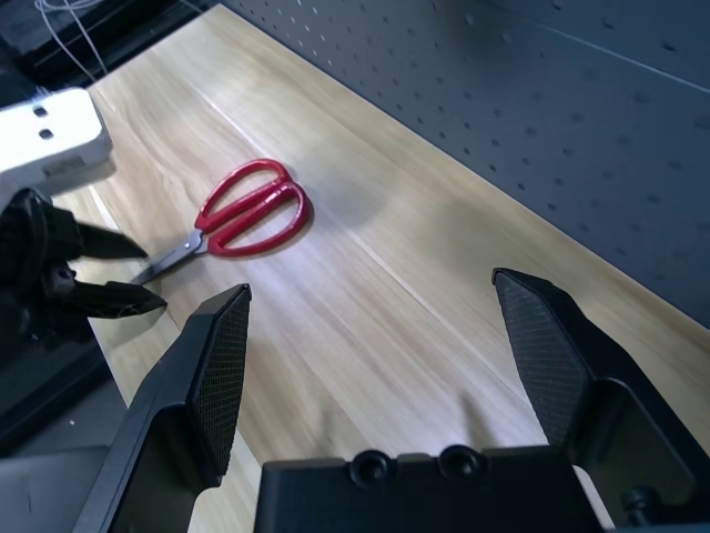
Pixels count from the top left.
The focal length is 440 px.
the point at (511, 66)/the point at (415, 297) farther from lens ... The point at (415, 297).
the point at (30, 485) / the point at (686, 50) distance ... 38.7 centimetres.
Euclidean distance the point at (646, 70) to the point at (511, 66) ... 6.6 centimetres.
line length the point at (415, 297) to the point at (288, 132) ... 18.8 centimetres.
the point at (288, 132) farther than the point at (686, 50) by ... 21.9 centimetres.
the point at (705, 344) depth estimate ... 22.7 centimetres.
